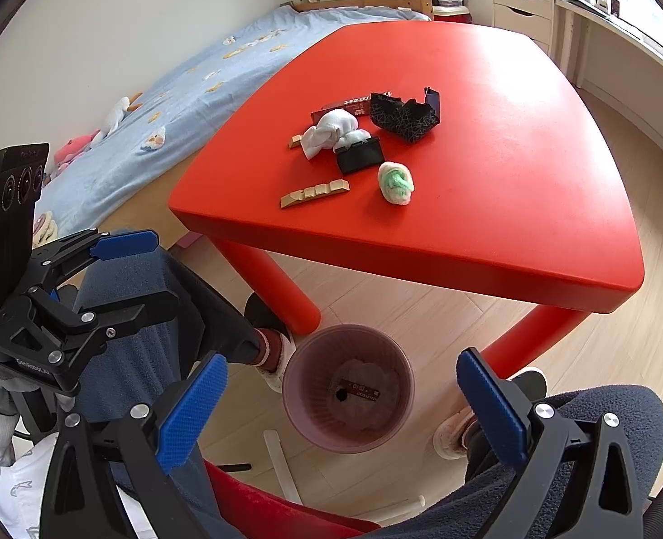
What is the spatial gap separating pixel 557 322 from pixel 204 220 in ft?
1.323

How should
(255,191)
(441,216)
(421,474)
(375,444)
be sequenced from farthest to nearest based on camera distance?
(421,474), (375,444), (255,191), (441,216)

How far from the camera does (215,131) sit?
2.055 feet

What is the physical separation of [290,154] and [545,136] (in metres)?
0.277

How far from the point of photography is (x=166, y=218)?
27.23 inches

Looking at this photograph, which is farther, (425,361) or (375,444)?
(425,361)

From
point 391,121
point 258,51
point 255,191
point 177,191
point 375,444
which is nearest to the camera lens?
point 391,121

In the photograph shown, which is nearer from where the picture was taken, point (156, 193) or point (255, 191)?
point (255, 191)

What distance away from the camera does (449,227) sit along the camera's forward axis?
0.605 feet

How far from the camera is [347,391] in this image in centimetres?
56.6

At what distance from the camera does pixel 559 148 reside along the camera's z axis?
0.636 feet

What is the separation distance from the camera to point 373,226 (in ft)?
0.660

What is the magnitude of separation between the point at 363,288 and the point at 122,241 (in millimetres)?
591

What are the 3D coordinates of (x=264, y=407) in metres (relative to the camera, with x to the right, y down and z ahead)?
(-0.168, 0.340, 0.617)

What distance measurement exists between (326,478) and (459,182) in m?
0.628

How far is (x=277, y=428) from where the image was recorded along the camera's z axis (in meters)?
0.584

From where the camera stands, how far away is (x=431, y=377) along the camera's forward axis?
55.7 centimetres

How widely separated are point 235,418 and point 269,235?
1.942ft

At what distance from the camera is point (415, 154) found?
228 millimetres

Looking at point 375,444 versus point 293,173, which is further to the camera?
point 375,444

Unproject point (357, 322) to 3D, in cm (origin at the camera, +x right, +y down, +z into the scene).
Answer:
(6.3, 12.8, 66.7)

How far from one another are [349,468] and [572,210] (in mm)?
615

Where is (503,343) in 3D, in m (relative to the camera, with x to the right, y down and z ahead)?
(0.291, 0.124, 0.396)
